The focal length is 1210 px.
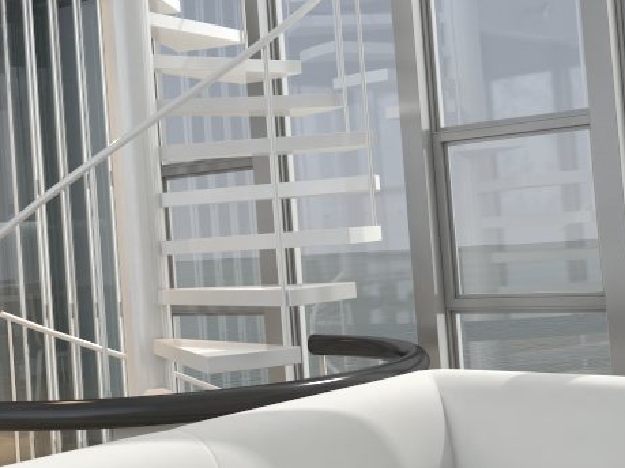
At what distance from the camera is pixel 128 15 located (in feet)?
16.2

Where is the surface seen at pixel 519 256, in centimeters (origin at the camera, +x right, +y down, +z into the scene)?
(90, 10, 547)

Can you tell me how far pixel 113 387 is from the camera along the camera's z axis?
662 centimetres

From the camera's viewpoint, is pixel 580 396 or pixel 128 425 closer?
pixel 580 396

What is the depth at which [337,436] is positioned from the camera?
11.2ft

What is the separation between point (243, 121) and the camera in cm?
641

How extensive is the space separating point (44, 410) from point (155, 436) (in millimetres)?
992

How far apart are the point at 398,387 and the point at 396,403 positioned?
104 mm

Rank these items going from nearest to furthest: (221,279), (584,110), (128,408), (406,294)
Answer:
(128,408)
(584,110)
(406,294)
(221,279)

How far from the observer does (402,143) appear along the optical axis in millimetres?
5673

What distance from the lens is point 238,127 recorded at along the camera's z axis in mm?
6436

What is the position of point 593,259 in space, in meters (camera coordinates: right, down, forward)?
(1.16, 0.10, 5.26)

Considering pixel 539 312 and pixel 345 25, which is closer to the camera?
pixel 539 312

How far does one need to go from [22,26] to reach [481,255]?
2.62 m

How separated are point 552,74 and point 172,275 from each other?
250 cm

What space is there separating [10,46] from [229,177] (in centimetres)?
136

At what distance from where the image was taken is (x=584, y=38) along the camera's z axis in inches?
201

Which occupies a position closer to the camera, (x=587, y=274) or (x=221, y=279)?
(x=587, y=274)

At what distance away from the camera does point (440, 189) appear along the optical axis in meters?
5.65

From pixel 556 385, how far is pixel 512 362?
1824 mm

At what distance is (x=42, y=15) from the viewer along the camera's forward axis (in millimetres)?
6323

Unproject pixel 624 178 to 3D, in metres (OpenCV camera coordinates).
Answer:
(1.25, -0.23, 5.06)

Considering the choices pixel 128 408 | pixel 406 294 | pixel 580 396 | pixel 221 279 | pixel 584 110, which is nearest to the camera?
pixel 580 396
